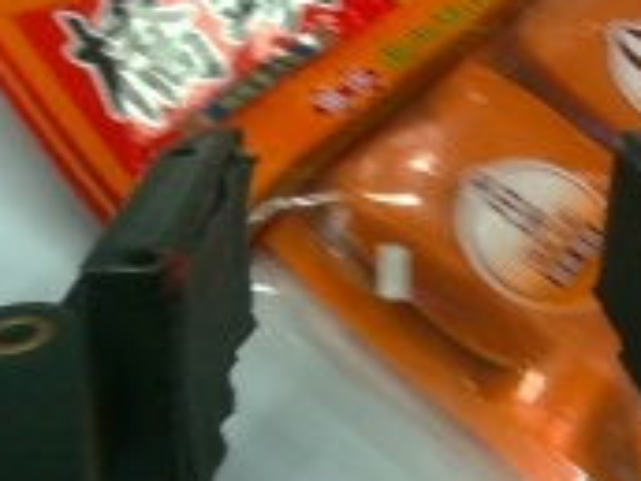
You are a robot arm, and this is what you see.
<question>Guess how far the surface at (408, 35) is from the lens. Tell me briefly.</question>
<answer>About 197 mm.</answer>
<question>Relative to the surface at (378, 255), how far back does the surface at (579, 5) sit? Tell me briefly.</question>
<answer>Roughly 40 mm.</answer>
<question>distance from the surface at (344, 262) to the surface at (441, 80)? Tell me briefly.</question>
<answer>Approximately 52 mm.</answer>
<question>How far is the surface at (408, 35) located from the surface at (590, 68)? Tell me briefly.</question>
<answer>Roughly 46 mm in a straight line.</answer>
